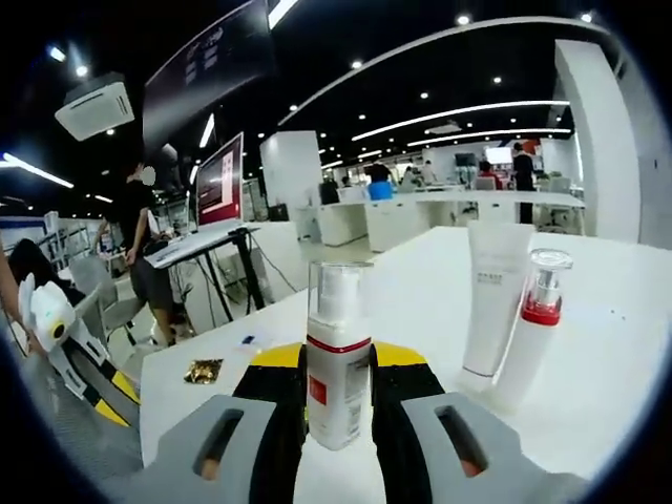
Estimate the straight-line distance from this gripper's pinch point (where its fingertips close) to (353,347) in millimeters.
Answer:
30

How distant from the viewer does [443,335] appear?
288 mm

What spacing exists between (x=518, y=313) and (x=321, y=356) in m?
0.158

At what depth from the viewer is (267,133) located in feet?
14.507

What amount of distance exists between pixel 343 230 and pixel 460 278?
347.6 centimetres

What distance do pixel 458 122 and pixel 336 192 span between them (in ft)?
12.743

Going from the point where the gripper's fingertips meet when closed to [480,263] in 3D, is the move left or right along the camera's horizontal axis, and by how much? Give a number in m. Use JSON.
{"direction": "right", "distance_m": 0.107}

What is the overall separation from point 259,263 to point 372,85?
339.5 cm

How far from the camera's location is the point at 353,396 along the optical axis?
0.331ft

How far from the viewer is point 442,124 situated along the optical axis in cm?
456.8

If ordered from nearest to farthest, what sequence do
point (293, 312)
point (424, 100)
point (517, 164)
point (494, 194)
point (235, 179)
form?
point (293, 312) < point (235, 179) < point (494, 194) < point (517, 164) < point (424, 100)

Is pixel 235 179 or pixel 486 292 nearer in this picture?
pixel 486 292

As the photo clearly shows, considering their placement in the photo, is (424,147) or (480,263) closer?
(480,263)

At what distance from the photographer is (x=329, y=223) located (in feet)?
12.567

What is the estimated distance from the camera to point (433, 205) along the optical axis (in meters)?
2.780

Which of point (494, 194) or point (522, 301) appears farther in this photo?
point (494, 194)

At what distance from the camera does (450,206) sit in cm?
317.7

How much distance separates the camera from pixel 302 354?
0.326 ft

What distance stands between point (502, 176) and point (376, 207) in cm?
290.6

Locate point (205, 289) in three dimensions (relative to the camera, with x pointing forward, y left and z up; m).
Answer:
(1.541, 1.066, -0.332)

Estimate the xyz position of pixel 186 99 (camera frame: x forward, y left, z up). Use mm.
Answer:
(432, 452, 445)

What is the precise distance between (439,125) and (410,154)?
1.184 m

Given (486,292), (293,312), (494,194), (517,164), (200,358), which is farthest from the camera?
(517,164)

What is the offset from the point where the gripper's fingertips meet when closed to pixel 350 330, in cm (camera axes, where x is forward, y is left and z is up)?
(-2.8, 0.5, 1.7)

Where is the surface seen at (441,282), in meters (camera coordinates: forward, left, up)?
(0.447, -0.228, -0.077)

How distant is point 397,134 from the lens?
16.187 ft

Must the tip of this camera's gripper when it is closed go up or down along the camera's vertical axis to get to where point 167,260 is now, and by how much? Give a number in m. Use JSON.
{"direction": "up", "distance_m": 0.030}
